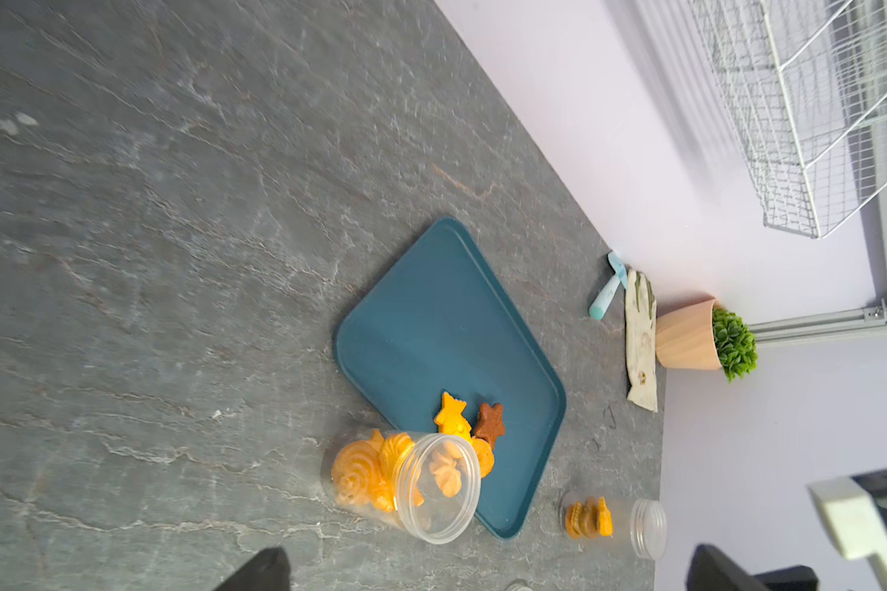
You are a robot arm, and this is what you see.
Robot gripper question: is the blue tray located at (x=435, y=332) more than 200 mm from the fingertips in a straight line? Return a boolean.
true
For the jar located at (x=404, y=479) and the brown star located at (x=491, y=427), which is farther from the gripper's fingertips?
the brown star
